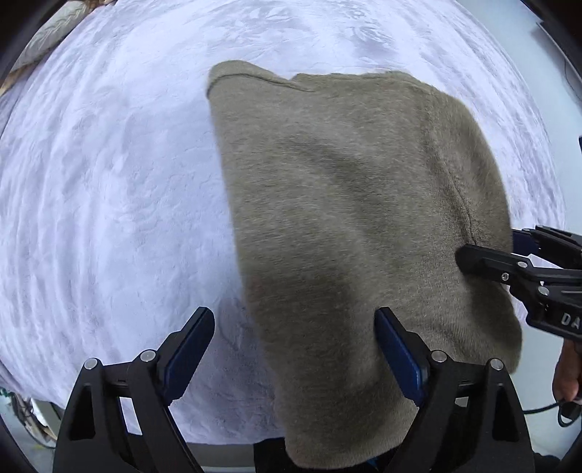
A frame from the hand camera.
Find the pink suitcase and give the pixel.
No pink suitcase in this image
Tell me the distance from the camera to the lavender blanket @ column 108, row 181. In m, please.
0.163 metres
